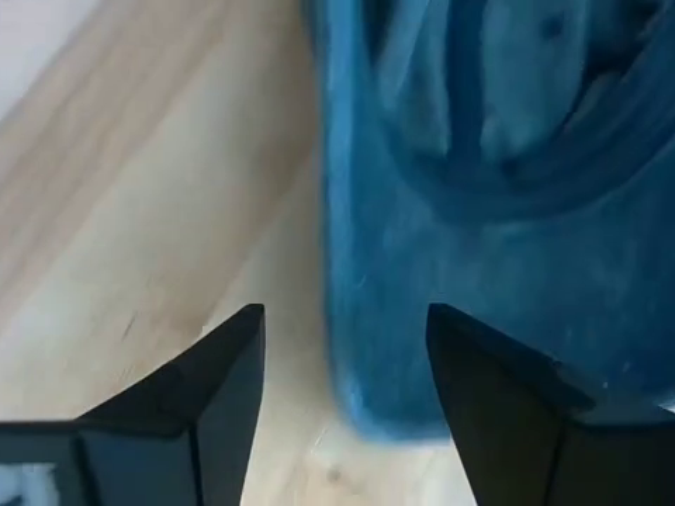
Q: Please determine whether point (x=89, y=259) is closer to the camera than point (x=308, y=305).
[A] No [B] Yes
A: [B]
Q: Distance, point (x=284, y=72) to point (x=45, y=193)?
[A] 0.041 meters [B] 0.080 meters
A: [B]
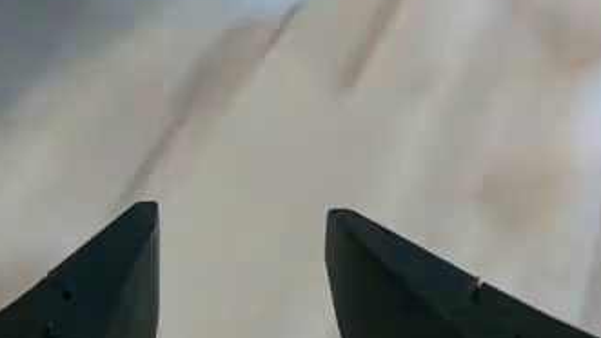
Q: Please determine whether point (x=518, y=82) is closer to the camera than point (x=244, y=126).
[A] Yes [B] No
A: [B]
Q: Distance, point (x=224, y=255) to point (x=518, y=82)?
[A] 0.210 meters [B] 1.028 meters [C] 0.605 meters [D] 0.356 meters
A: [A]
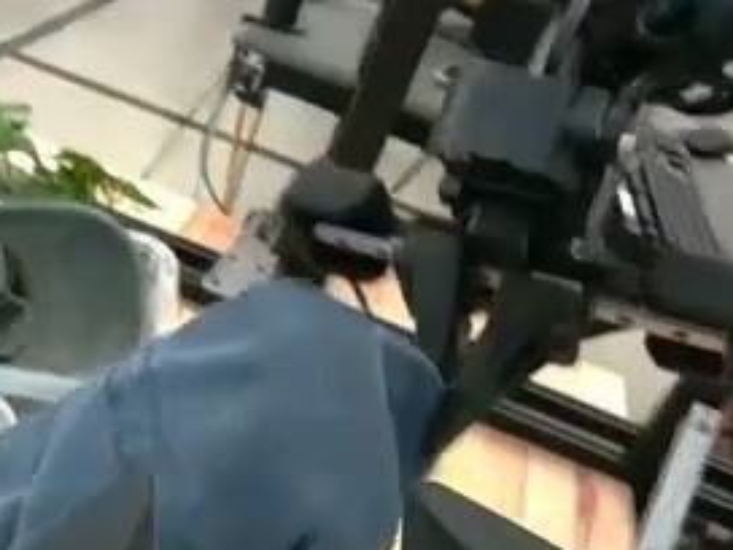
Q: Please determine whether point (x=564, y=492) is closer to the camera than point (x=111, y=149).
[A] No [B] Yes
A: [B]
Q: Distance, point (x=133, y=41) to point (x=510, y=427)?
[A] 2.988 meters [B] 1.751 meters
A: [A]
